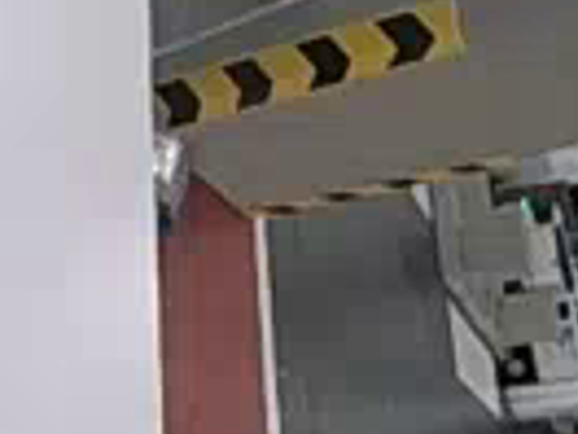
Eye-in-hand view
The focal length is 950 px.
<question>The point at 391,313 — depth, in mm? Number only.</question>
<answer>5130</answer>
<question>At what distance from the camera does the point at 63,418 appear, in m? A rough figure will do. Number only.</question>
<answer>0.37</answer>
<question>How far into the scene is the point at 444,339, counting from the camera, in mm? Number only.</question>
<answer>6401</answer>
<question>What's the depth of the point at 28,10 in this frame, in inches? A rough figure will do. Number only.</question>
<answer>16</answer>
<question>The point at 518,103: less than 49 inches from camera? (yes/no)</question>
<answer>no</answer>
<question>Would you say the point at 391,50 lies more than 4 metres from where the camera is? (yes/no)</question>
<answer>no</answer>
